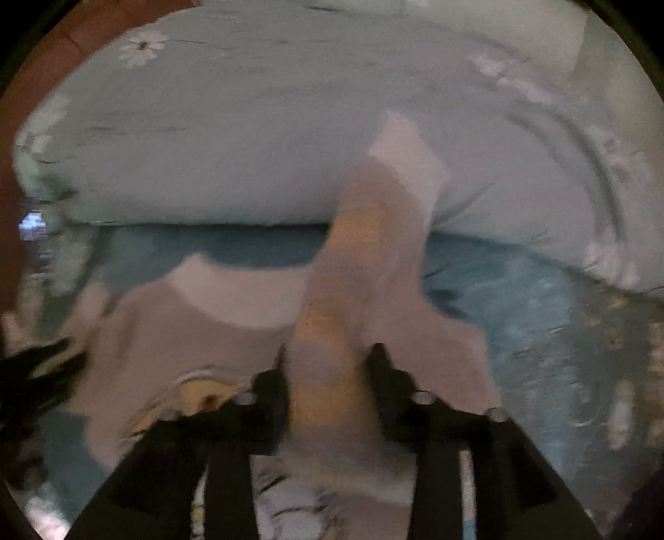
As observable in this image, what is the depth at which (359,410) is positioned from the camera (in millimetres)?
101

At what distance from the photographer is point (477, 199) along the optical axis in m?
0.167

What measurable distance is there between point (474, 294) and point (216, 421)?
184mm

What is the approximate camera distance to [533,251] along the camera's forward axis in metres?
0.167

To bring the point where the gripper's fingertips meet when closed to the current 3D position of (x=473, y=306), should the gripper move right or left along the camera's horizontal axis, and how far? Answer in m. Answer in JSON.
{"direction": "right", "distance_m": 0.105}

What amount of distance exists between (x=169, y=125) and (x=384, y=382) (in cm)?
30.9

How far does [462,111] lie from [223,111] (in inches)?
8.48

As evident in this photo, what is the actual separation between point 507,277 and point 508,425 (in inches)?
5.97

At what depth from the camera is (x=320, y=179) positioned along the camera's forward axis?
0.181 metres

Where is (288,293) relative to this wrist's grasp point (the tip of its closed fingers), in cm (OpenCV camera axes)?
(-3.3, -2.9, 5.5)

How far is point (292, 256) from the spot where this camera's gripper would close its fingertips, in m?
0.097

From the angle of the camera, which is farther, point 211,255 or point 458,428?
point 211,255

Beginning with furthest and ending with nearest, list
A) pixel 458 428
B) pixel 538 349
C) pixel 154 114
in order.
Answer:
pixel 154 114
pixel 538 349
pixel 458 428

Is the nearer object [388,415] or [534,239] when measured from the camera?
[388,415]

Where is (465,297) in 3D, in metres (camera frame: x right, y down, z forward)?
(0.100, 0.010, 0.173)

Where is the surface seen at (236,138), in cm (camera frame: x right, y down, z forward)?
(-8.2, -12.6, 18.4)

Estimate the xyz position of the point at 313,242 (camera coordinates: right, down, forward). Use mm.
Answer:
(-14, -33, 203)

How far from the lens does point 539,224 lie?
0.159m

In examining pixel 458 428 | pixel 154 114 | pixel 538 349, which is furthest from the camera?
pixel 154 114

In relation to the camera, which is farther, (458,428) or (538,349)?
(538,349)

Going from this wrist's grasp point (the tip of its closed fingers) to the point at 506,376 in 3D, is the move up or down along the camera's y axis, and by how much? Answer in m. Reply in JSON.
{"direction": "down", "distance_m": 0.032}

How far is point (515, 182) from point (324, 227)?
17.2 cm

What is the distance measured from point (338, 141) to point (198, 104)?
169 mm

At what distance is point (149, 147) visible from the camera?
199 millimetres

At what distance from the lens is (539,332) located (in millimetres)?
154

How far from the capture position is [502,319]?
163mm

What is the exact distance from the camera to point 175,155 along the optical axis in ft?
0.635
